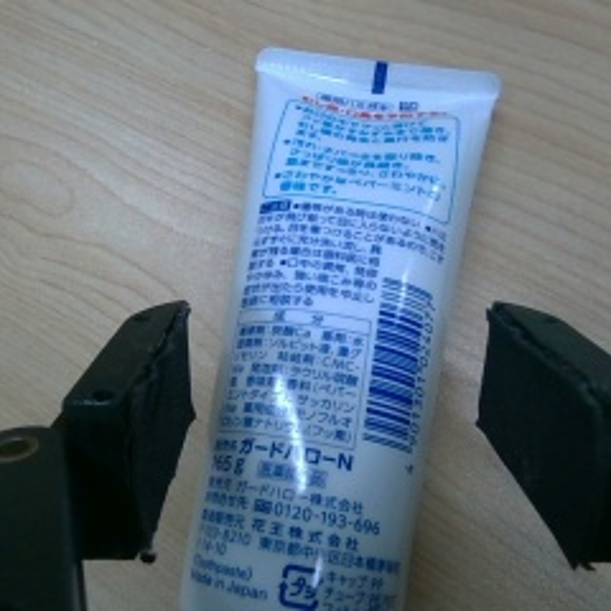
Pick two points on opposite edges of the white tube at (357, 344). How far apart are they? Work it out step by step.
Real size ≈ 4.2 cm
Edges: (227, 325), (439, 356)
Size in the image = √((439 - 227)² + (356 - 325)²) = 214 px
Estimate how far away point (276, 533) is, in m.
0.095
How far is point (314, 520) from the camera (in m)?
0.095
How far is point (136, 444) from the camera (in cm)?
7.1
